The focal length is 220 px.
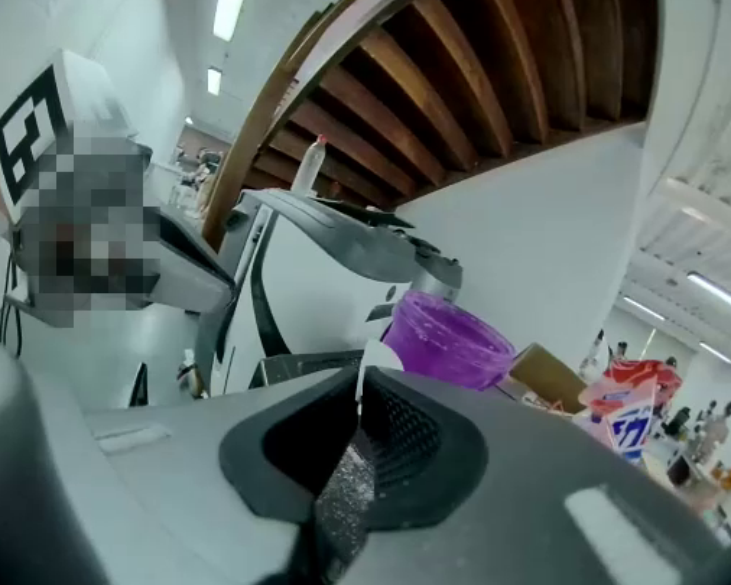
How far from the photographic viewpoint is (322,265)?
1.603ft

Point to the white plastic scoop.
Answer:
[370, 358]

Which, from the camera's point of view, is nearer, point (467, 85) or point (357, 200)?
point (467, 85)

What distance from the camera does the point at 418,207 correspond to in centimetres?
168.3

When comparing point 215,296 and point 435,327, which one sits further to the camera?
point 435,327

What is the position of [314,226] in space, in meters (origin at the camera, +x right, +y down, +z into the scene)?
(-0.124, -0.158, 0.499)

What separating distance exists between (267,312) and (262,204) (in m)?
0.320

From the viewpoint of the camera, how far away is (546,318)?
42.70 inches

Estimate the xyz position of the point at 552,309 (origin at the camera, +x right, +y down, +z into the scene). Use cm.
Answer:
(109.5, 13.6, 106.4)

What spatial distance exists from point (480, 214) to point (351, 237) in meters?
1.249

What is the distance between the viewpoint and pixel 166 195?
8.912 feet

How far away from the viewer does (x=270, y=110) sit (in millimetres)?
1006

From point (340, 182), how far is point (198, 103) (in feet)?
13.322

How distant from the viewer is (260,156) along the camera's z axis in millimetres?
1236

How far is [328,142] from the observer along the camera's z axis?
1.129 meters

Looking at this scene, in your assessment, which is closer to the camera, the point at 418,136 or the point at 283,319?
the point at 283,319

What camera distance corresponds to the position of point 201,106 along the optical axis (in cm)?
261.2

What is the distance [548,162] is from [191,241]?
1743 mm
